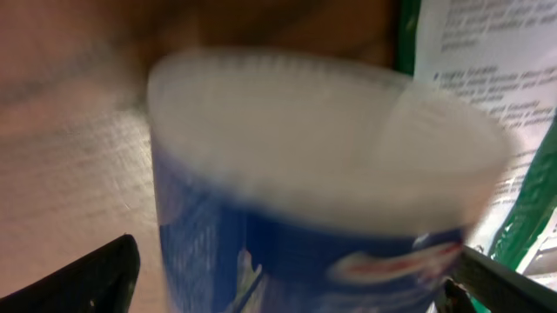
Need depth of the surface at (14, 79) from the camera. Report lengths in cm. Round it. approx. 9 centimetres
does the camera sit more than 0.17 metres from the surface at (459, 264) no
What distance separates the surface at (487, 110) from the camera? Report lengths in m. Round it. approx. 0.11 metres
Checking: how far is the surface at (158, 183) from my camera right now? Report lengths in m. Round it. approx. 0.12 metres
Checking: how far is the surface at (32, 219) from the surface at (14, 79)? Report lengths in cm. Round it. approx. 7 centimetres
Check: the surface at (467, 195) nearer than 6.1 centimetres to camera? no
